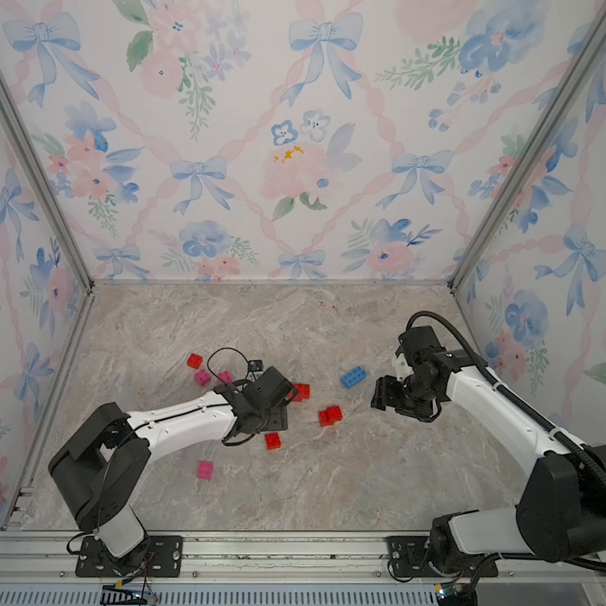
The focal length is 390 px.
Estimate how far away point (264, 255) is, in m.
1.19
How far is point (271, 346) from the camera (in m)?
1.08
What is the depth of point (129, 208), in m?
1.06
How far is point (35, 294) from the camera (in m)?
0.99
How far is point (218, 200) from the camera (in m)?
1.04
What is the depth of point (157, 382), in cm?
100.4
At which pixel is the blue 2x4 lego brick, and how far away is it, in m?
(353, 377), 0.993 m
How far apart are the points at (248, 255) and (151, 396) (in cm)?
51.2
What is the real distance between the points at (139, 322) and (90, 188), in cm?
38.2
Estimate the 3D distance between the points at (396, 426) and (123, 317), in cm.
80.4
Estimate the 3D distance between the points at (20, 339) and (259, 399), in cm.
61.6
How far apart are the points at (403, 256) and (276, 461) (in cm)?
73.4
